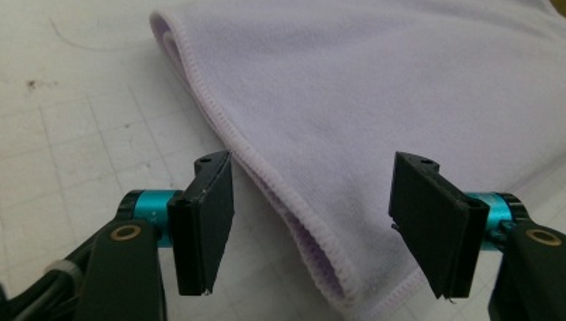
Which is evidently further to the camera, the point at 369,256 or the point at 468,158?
the point at 468,158

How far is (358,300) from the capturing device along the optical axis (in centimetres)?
8.9

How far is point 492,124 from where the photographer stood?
0.193m

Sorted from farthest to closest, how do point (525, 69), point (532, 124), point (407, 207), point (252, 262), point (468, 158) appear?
point (525, 69) > point (532, 124) > point (468, 158) > point (252, 262) > point (407, 207)

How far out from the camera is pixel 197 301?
0.106 m

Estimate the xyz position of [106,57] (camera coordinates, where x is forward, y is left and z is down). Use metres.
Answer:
(0.165, 0.097, -0.057)

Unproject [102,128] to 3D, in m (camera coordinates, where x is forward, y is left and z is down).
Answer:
(0.138, 0.083, -0.014)

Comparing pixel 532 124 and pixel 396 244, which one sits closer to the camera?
pixel 396 244

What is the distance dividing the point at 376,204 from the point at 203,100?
8.4 centimetres

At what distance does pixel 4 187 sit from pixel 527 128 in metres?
0.281

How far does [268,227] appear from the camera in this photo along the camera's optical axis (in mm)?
127

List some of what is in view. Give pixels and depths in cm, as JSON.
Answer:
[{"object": "towel", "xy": [351, 80], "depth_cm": 17.7}]

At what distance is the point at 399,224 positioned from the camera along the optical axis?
0.314ft

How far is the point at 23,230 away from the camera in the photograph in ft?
0.349

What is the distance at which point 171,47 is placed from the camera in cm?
15.7

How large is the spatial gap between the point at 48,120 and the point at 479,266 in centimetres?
20.5

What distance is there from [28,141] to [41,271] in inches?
2.29

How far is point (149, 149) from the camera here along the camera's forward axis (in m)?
0.137
